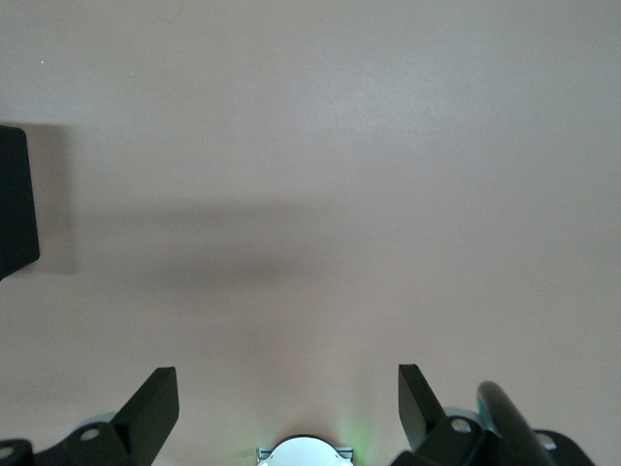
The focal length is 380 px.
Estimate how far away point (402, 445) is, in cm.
71.8
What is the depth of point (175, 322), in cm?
67.1
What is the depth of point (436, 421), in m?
0.118
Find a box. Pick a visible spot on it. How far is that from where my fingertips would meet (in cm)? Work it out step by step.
Where the fingertips would meet: pixel (288, 371), depth: about 16.4 cm
Box: pixel (15, 209), depth: about 57.4 cm
Forward = object depth - fingertip depth = 57.4 - 16.4 = 41.0 cm
Right of the fingertips: about -44.9 cm
Down from the fingertips: about -9.9 cm
Total distance = sqrt(forward^2 + right^2 + down^2) = sqrt(41.0^2 + (-44.9)^2 + (-9.9)^2) = 61.6 cm
